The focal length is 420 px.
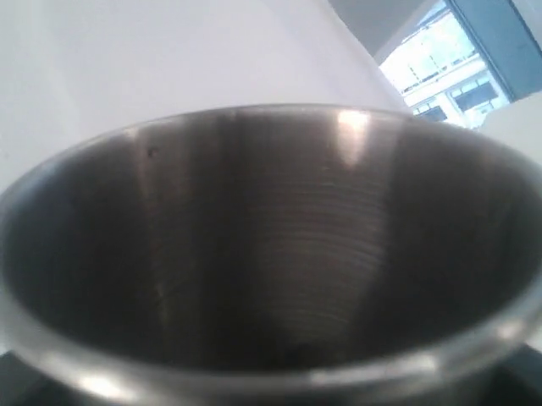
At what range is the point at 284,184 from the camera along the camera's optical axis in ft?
0.509

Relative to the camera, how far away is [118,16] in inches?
15.37

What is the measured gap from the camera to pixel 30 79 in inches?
13.51

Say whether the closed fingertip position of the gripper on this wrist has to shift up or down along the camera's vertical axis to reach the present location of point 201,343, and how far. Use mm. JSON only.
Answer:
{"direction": "down", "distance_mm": 28}

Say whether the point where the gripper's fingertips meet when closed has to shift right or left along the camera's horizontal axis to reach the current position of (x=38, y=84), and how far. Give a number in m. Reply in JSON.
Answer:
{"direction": "left", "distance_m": 0.192}

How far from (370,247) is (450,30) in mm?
2591

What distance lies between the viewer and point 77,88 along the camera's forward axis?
363 mm

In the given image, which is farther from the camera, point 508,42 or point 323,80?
point 508,42

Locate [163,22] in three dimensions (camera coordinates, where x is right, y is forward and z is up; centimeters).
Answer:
(-10.6, 41.7, 16.1)

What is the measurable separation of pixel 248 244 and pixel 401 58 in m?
2.660

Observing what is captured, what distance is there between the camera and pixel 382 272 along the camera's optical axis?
5.83 inches

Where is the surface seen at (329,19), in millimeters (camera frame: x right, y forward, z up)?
(79, 561, 221)

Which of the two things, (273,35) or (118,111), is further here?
(273,35)

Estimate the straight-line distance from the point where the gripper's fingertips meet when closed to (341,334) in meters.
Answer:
0.053

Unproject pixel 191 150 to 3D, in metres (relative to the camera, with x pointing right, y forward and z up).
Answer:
(-0.027, 0.146, 0.012)

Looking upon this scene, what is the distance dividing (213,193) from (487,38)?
2547 millimetres

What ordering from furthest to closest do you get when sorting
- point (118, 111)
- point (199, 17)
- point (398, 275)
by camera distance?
point (199, 17)
point (118, 111)
point (398, 275)

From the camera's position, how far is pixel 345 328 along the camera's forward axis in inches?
6.24

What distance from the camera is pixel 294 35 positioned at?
1.696ft

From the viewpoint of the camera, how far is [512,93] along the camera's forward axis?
2.273 meters

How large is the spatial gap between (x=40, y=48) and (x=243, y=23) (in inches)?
8.49

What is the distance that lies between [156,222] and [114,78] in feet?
0.932

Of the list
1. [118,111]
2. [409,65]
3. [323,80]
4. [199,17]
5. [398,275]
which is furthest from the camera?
[409,65]

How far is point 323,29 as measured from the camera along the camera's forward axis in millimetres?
550

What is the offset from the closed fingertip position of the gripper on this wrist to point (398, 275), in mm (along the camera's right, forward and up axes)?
(42, 24, 1)

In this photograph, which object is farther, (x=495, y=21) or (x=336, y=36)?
(x=495, y=21)

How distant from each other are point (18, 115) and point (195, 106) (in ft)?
0.503
